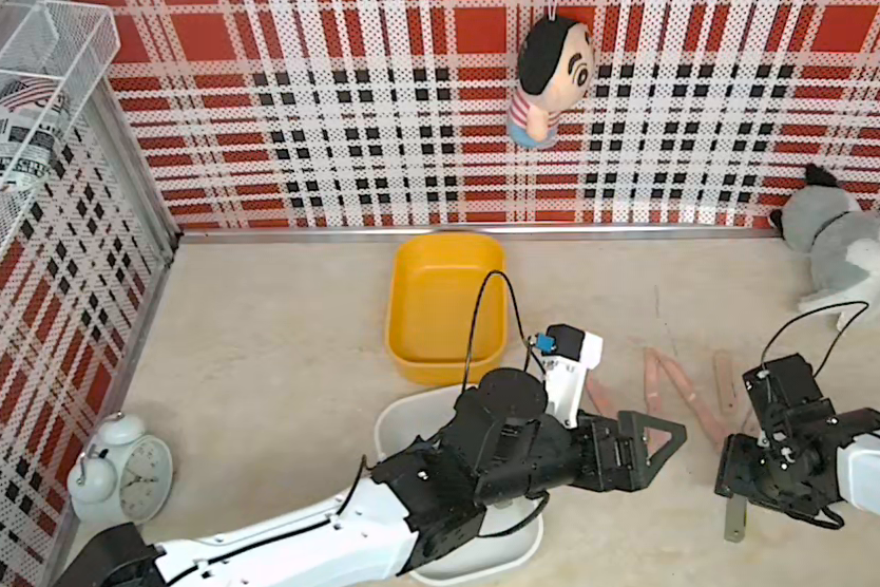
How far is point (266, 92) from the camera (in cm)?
108.4
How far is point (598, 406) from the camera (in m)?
1.030
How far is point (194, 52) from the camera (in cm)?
103.2
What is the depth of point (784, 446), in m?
0.691
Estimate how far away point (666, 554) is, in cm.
90.8
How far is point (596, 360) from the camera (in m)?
0.709
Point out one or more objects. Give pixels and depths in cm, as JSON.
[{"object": "striped can in basket", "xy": [27, 122], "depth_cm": 76.2}, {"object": "grey white plush toy", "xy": [863, 265], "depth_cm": 104.4}, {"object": "cartoon boy doll", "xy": [556, 57], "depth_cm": 92.0}]
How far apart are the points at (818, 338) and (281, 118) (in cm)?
83.7
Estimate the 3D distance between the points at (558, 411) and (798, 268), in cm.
65.9
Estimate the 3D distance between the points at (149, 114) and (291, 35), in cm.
26.3
